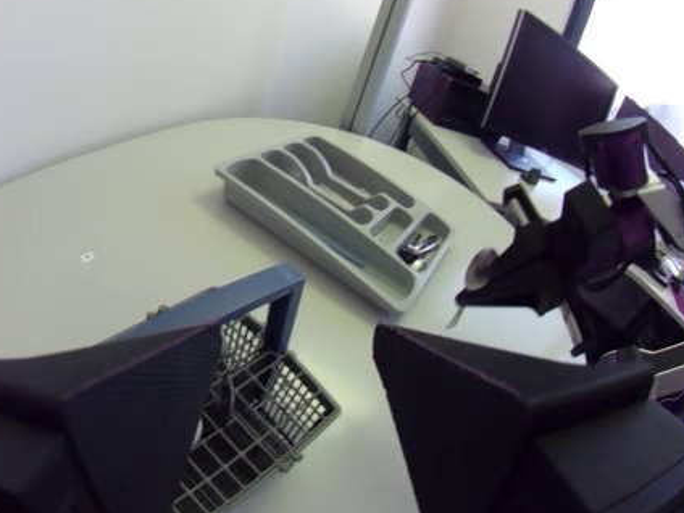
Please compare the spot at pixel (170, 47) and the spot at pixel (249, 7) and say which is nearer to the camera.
The spot at pixel (170, 47).
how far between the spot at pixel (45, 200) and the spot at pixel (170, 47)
15.6 inches.
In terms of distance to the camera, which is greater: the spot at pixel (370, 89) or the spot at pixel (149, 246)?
The spot at pixel (370, 89).
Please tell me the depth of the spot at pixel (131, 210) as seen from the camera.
19.1 inches.
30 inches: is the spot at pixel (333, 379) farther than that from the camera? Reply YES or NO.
NO.
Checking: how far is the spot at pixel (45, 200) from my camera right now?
17.0 inches.
